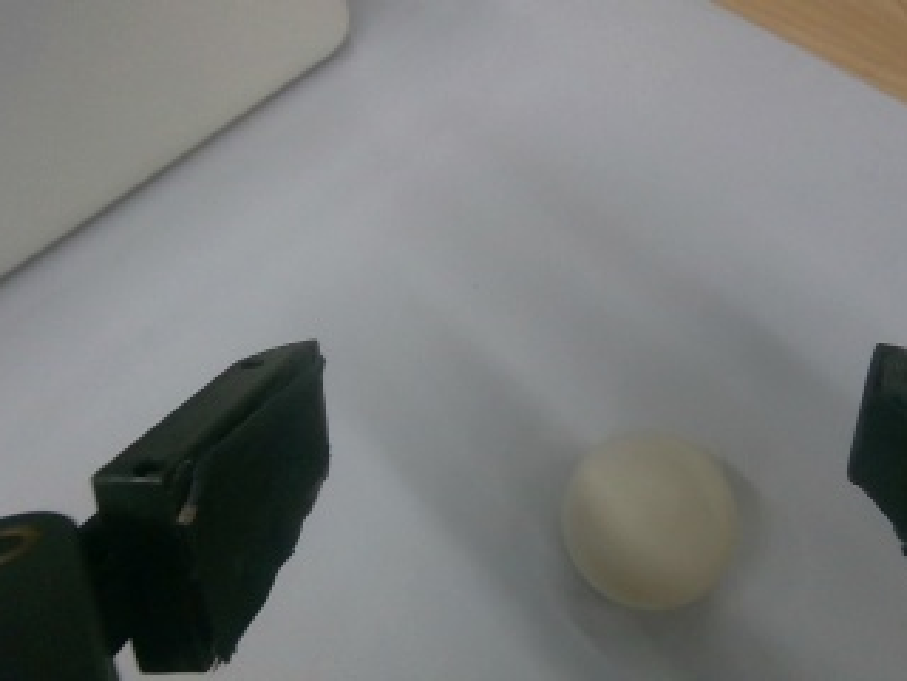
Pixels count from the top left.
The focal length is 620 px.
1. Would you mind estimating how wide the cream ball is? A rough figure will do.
5 centimeters
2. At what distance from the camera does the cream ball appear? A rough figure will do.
16 centimeters
